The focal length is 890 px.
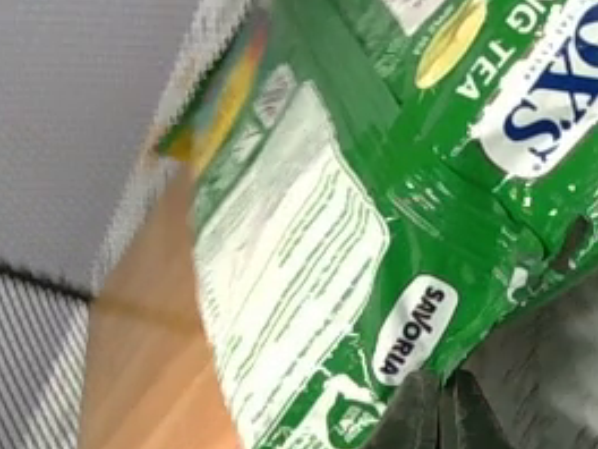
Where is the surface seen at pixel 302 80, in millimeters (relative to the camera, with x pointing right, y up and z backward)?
(1, 30, -189)

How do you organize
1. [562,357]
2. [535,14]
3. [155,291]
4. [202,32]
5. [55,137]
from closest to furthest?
[535,14] → [562,357] → [155,291] → [202,32] → [55,137]

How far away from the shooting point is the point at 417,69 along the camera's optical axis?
15.3cm

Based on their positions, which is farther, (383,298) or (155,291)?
(155,291)

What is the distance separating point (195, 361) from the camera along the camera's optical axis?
0.263 metres

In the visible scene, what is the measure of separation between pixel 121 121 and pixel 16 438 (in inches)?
6.69

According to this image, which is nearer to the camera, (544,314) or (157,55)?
(544,314)

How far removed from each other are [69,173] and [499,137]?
1.275 feet

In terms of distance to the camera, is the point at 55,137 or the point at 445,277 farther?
the point at 55,137

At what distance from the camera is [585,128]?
4.96 inches

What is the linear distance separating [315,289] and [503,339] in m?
0.040

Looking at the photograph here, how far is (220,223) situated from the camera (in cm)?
19.9

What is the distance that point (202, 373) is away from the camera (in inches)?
10.12

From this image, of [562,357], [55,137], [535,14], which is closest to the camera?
[535,14]

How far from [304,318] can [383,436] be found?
0.052 meters

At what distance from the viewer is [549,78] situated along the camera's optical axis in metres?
0.130

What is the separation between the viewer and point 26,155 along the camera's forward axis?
0.486m

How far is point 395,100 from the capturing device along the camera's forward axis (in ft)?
0.510

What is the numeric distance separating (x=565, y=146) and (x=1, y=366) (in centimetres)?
38.3

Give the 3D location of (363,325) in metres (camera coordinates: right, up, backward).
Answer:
(0.011, -0.017, -0.146)

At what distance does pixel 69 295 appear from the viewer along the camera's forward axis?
1.278 ft

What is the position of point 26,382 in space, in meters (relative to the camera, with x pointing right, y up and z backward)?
(-0.133, -0.079, -0.464)

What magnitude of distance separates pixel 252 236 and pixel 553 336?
64 millimetres
